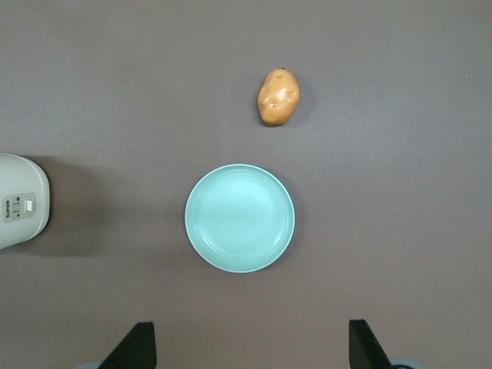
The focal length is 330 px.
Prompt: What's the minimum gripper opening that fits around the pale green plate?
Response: 19.8cm

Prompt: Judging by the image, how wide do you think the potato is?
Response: 6.6cm

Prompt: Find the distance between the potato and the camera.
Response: 53.5cm

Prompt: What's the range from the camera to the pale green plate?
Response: 60.6cm

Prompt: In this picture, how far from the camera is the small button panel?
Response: 52.5cm

